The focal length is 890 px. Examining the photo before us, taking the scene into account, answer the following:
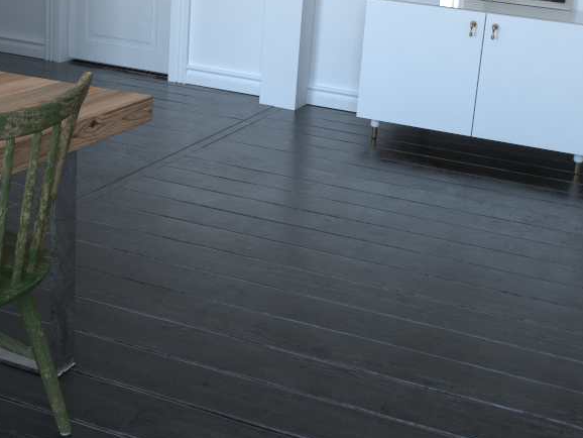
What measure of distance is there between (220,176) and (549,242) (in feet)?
4.62

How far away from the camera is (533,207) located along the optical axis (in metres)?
3.76

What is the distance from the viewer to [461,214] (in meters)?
3.62

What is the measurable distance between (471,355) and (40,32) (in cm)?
422

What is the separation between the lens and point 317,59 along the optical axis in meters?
5.11

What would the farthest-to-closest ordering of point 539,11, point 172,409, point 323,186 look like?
1. point 539,11
2. point 323,186
3. point 172,409

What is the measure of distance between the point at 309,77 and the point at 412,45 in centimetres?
99

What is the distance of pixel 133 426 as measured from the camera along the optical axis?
2.15 meters

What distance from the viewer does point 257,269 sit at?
299 cm

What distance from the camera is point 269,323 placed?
265 cm

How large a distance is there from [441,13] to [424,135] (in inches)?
30.3

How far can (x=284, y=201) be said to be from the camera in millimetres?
3624

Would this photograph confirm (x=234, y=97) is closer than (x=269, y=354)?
No

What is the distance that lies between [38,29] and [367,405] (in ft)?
14.2

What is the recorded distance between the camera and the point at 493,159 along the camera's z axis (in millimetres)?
4380

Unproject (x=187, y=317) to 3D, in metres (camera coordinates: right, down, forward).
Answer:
(-0.30, 0.28, 2.66)

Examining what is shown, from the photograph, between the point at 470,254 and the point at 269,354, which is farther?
the point at 470,254

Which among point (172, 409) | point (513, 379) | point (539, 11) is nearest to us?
point (172, 409)

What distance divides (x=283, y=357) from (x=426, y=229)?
1145mm

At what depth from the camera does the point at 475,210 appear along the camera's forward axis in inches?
145

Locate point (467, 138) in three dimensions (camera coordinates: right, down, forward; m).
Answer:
(0.95, -0.43, 4.72)

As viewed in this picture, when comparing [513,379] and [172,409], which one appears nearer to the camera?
[172,409]

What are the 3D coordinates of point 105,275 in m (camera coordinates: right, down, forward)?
(-0.59, 0.17, 2.89)
